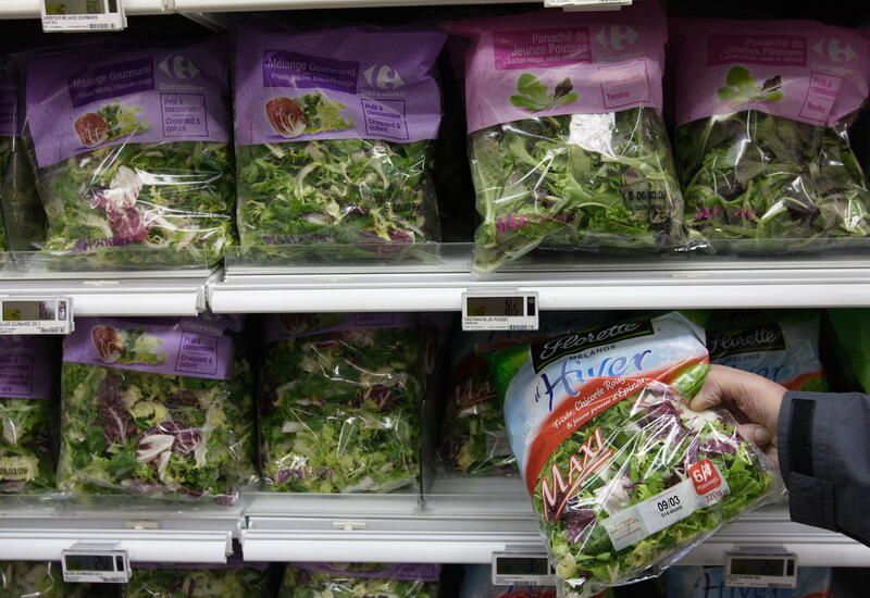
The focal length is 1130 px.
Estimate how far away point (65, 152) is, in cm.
125.4
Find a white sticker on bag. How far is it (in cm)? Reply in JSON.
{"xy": [668, 506], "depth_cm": 111.0}
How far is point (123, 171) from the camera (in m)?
1.241
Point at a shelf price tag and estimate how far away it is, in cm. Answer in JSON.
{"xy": [761, 568], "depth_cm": 124.0}
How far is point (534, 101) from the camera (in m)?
1.180
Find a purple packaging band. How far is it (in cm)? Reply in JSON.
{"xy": [335, 82], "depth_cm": 121.3}
